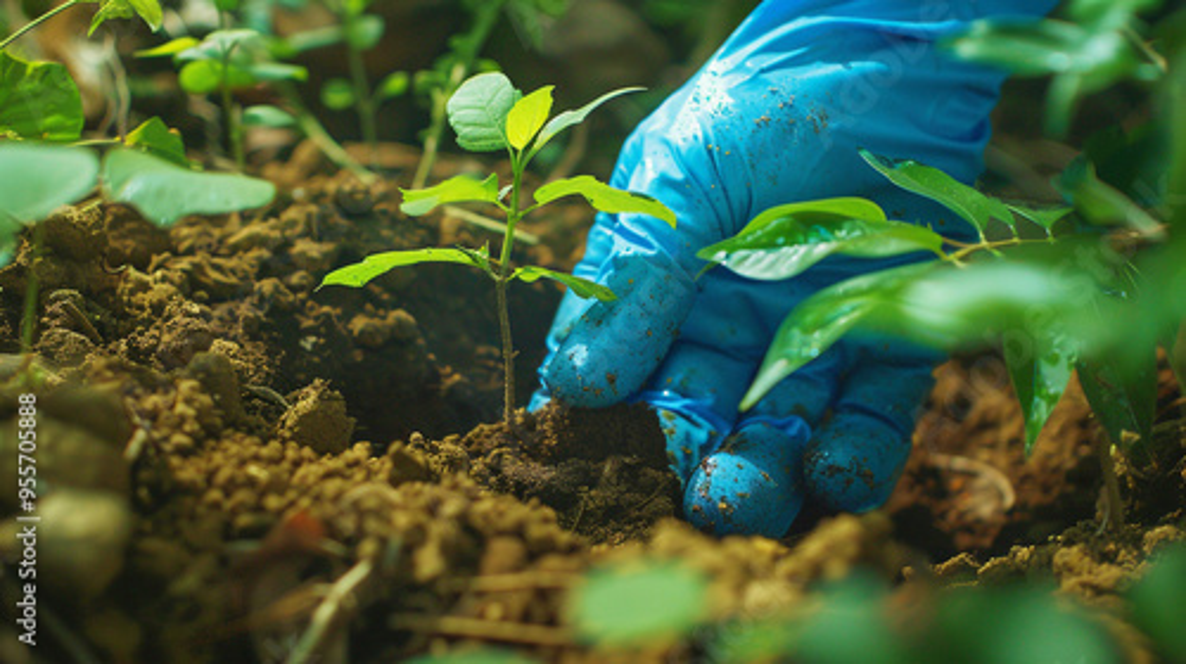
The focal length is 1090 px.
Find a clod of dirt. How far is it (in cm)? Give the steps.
Pixel: (582, 468)
Opposite edges: (440, 447), (679, 489)
Size in the image = sqrt((679 - 440)^2 + (489 - 447)^2) = 243 px
Real size ≈ 7.4 cm
Depth = focal length * real size / size in the image = 1090 * 7.4 / 243 = 33.2 cm
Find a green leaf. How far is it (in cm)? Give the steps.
Pixel: (817, 238)
Opposite edges: (698, 252), (935, 233)
Size in the image = sqrt((935 - 698)^2 + (252 - 233)^2) = 238 px
Real size ≈ 5.7 cm
Depth = focal length * real size / size in the image = 1090 * 5.7 / 238 = 26.1 cm
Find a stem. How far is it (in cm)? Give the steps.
Pixel: (504, 290)
Opposite edges: (506, 420), (513, 152)
Size in the image = sqrt((513 - 506)^2 + (420 - 152)^2) = 268 px
Real size ≈ 8.1 cm
Depth = focal length * real size / size in the image = 1090 * 8.1 / 268 = 32.9 cm
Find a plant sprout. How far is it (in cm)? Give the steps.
Pixel: (523, 143)
Opposite edges: (504, 416), (551, 86)
Size in the image = sqrt((551 - 504)^2 + (416 - 86)^2) = 333 px
Real size ≈ 9.4 cm
Depth = focal length * real size / size in the image = 1090 * 9.4 / 333 = 30.8 cm
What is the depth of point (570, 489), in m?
0.323
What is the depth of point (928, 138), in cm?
38.7
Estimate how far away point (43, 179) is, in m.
0.211
